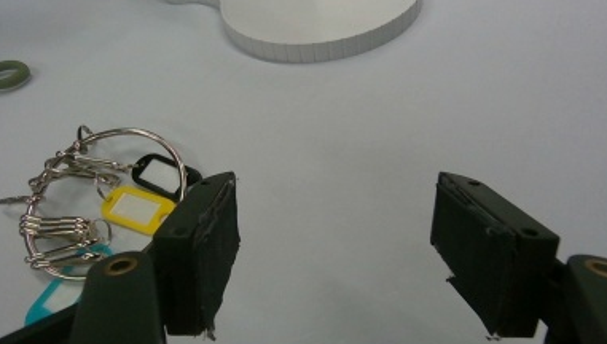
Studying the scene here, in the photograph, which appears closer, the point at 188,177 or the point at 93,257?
the point at 93,257

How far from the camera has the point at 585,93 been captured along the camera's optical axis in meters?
0.201

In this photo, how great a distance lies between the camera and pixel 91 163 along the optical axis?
0.676 ft

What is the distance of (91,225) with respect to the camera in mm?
185

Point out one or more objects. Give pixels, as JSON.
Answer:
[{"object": "steel key ring", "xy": [136, 131]}]

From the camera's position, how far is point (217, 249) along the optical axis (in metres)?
0.080

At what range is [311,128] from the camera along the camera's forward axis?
21.4 centimetres

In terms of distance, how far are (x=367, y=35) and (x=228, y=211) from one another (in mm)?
199

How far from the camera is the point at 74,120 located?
0.826 ft

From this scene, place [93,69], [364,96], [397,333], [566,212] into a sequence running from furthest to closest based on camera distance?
[93,69] → [364,96] → [566,212] → [397,333]

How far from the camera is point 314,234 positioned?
17.2 centimetres

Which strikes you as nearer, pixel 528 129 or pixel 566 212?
pixel 566 212

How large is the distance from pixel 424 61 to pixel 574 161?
0.357 ft

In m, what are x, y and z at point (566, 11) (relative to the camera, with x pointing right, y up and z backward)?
(0.188, 0.115, -0.247)

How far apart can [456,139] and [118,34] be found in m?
0.304

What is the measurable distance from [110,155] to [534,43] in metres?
0.291

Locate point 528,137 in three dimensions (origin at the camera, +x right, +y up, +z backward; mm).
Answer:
(123, 19, -188)

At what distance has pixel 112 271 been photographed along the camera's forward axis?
0.211 feet
